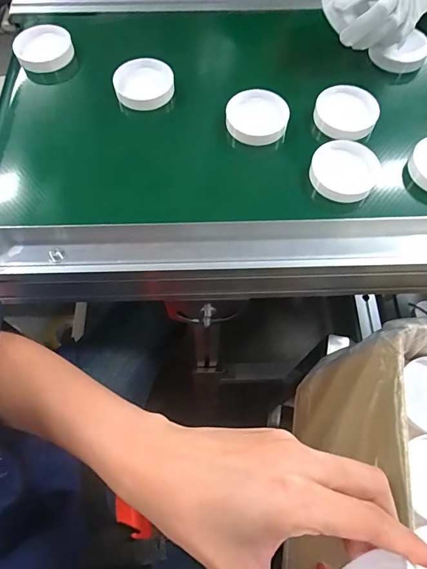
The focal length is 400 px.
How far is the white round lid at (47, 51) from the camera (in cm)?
55.3
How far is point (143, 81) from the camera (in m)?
0.512
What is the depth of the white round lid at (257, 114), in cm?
49.8
